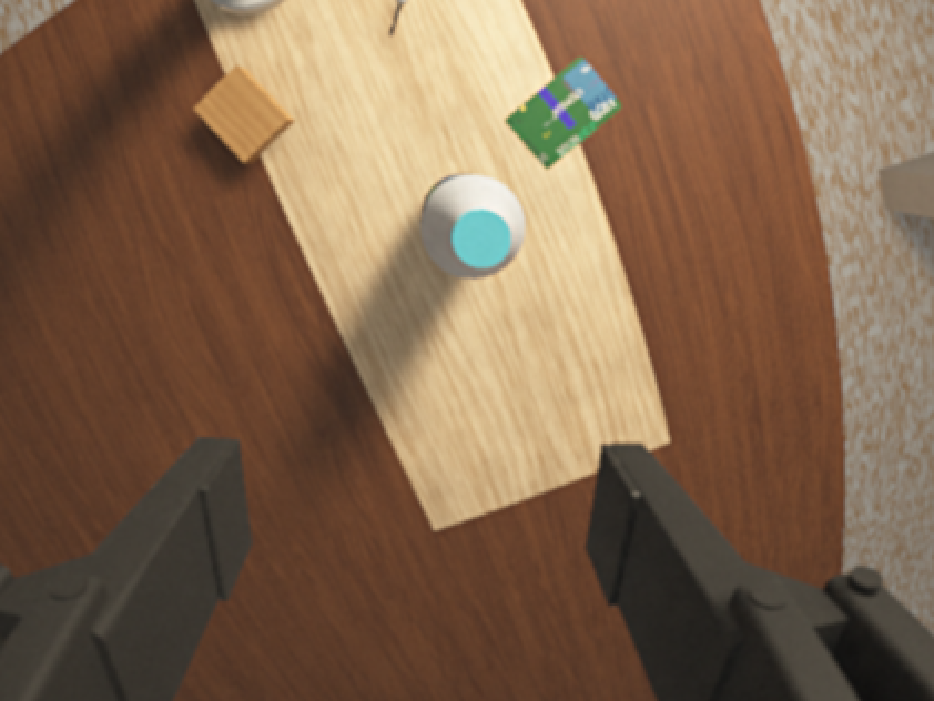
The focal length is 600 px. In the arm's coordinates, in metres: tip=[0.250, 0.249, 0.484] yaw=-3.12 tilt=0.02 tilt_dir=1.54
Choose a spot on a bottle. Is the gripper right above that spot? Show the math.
Bottle: pixel (473, 229)
Spot straight below the gripper: (423, 238)
Error right in the picture ~ 0.025 m
Error up in the picture ~ 0.026 m
Picture right, in the arm's axes = (cos(yaw), sin(yaw)) = (cos(-3.12), sin(-3.12)) = (-1.000, -0.022)
Picture up, in the arm's axes = (-sin(yaw), cos(yaw)) = (0.022, -1.000)
Move = error right * picture right + error up * picture up = 0.025 * (-1.000, -0.022) + 0.026 * (0.022, -1.000) = (-0.024, -0.027) m
Target = tip + move = (0.250, 0.249) + (-0.024, -0.027) = (0.226, 0.222) m
Length of the move = sqrt((-0.024)**2 + (-0.027)**2) = 0.036 m
Lined up (within 0.02 m)? 0.036 >= 0.02, so no
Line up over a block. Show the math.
Block: pixel (245, 114)
Spot straight below the gripper: (423, 238)
Error right in the picture ~ -0.139 m
Error up in the picture ~ 0.103 m
Picture right, in the arm's axes = (cos(yaw), sin(yaw)) = (cos(-3.12), sin(-3.12)) = (-1.000, -0.022)
Picture up, in the arm's axes = (-sin(yaw), cos(yaw)) = (0.022, -1.000)
Move = error right * picture right + error up * picture up = -0.139 * (-1.000, -0.022) + 0.103 * (0.022, -1.000) = (0.141, -0.100) m
Target = tip + move = (0.250, 0.249) + (0.141, -0.100) = (0.391, 0.149) m
Length of the move = sqrt(0.141**2 + (-0.100)**2) = 0.173 m
Lined up to begin with (within 0.02 m)? 0.173 >= 0.02, so no
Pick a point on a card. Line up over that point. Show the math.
Card: pixel (562, 112)
Spot straight below the gripper: (423, 238)
Error right in the picture ~ 0.109 m
Error up in the picture ~ 0.108 m
Picture right, in the arm's axes = (cos(yaw), sin(yaw)) = (cos(-3.12), sin(-3.12)) = (-1.000, -0.022)
Picture up, in the arm's axes = (-sin(yaw), cos(yaw)) = (0.022, -1.000)
Move = error right * picture right + error up * picture up = 0.109 * (-1.000, -0.022) + 0.108 * (0.022, -1.000) = (-0.107, -0.110) m
Target = tip + move = (0.250, 0.249) + (-0.107, -0.110) = (0.143, 0.139) m
Length of the move = sqrt((-0.107)**2 + (-0.110)**2) = 0.153 m
Lined up to begin with (within 0.02 m)? 0.153 >= 0.02, so no
